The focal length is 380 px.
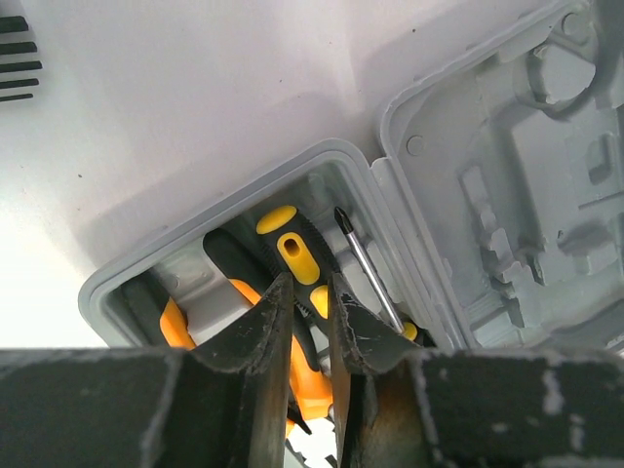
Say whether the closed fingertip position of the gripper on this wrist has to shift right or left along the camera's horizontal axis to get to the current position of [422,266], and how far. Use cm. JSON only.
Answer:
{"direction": "right", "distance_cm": 5.2}

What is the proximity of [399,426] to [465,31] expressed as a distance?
6.62 inches

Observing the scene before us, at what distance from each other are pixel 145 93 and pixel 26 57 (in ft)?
0.121

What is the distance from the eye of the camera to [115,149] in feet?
0.467

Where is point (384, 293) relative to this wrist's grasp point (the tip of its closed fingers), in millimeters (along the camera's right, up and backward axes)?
(34, -9, -24)

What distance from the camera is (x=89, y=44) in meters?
0.129

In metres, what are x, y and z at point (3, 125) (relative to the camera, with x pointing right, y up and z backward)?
(-0.109, 0.038, -0.131)

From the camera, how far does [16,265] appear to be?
0.487 feet

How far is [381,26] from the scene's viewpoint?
0.149 meters

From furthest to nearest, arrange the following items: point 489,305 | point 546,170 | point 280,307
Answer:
point 489,305 > point 546,170 > point 280,307

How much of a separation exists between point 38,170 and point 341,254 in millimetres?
121

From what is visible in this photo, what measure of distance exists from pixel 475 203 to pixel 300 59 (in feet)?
0.339

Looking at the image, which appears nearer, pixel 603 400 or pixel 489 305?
pixel 603 400

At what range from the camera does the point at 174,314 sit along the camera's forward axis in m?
0.154

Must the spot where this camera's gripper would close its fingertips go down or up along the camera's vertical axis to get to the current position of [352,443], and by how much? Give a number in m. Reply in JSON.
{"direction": "down", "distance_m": 0.019}

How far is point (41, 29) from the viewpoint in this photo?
0.124 meters

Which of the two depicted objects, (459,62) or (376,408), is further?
(459,62)

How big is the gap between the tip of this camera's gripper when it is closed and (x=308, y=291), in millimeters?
4

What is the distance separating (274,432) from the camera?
0.076m

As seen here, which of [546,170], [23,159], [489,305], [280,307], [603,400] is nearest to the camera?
[603,400]

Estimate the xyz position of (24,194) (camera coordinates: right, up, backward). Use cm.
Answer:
(-10.9, 1.5, -14.0)

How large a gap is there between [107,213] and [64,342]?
64mm

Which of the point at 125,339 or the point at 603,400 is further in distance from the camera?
the point at 125,339

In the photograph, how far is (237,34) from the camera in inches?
5.45

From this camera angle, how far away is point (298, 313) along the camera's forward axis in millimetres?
162

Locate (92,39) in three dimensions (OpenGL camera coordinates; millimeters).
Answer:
(-76, 67, -128)

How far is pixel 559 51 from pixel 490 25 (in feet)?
0.103
